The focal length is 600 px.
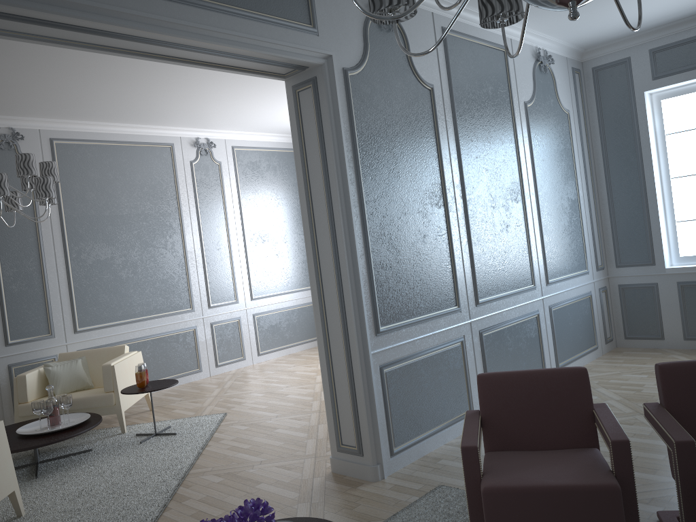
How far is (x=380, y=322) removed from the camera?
3.26m

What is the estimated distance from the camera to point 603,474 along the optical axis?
205 cm

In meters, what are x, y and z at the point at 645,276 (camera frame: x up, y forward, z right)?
(-0.23, 5.36, 2.65)

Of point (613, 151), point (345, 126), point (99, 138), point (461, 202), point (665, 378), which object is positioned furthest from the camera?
point (99, 138)

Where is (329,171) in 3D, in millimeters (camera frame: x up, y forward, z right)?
(414, 3163, -95)

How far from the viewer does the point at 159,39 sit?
251cm

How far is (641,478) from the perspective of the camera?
2795mm

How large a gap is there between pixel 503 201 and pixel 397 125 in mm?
1219

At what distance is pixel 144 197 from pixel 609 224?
458 cm

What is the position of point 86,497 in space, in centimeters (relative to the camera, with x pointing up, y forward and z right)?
(-139, 341, -148)

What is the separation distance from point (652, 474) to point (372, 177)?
2001mm

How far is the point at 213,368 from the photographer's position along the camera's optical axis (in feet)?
21.9

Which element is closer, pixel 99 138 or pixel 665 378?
pixel 665 378

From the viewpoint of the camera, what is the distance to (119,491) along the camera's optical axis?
3.43 metres

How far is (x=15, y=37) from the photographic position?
7.46 ft

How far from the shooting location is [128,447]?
168 inches

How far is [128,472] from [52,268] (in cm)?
257

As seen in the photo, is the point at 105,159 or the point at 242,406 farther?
the point at 105,159

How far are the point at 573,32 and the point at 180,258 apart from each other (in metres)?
4.40

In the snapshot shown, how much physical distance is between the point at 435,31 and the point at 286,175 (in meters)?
4.07

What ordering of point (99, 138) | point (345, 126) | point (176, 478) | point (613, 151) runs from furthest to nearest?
point (99, 138) → point (613, 151) → point (176, 478) → point (345, 126)

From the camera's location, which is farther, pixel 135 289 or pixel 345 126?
pixel 135 289

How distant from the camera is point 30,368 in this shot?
534cm
